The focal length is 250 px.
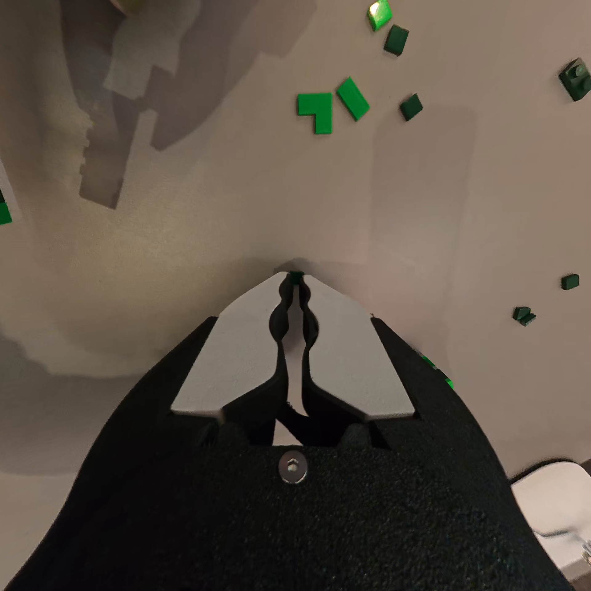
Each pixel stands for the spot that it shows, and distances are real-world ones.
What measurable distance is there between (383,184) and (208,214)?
96 millimetres

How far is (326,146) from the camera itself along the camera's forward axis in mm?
126

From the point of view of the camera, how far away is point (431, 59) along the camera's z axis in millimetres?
115

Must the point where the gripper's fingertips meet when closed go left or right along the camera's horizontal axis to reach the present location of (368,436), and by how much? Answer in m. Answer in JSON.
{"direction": "right", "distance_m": 0.017}

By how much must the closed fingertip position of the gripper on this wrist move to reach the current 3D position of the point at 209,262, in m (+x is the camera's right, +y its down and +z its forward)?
(-0.050, -0.009, -0.001)

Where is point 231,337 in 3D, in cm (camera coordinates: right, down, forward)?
(-2.2, 1.5, 8.6)

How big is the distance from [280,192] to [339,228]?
0.124 feet

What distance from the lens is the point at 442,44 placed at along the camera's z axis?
113 millimetres

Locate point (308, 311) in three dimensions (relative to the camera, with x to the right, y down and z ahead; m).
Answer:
(0.005, 0.006, 0.098)

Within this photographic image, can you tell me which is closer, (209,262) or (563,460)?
(209,262)

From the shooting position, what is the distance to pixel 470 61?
116mm

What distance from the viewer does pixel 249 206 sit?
13.4 cm

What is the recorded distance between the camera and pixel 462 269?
15.2cm

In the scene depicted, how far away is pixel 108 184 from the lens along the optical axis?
126mm

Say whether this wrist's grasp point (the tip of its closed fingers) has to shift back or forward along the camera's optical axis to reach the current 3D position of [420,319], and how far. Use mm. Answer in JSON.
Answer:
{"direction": "forward", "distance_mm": 19}

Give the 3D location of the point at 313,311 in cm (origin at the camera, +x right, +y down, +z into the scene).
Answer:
(0.7, 0.6, 9.8)

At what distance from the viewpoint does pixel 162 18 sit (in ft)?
0.347

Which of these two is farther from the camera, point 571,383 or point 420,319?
point 571,383

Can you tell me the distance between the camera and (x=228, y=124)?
0.120 meters

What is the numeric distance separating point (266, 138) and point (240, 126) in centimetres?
1.3

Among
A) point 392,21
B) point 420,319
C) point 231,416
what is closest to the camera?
point 231,416

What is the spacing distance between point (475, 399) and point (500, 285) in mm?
91

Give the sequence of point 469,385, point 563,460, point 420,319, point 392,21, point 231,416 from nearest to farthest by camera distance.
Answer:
1. point 231,416
2. point 392,21
3. point 420,319
4. point 469,385
5. point 563,460

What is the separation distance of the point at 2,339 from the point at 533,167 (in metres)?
0.323

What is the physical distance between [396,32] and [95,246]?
7.06 inches

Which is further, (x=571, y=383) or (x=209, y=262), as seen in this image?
(x=571, y=383)

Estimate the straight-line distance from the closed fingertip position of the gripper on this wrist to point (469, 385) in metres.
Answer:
0.155
